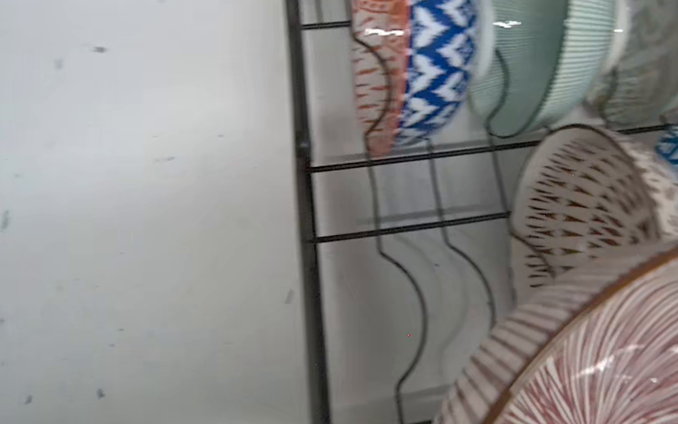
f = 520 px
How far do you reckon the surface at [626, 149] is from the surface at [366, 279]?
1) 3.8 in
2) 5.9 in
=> 2
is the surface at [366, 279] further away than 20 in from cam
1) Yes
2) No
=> 2
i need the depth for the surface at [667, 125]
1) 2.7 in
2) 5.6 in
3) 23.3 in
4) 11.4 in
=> 4
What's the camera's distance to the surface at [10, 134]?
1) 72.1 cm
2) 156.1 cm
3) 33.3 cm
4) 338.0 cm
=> 3
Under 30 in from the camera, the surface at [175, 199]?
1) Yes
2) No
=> 1
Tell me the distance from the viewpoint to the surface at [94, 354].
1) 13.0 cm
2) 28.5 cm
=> 2
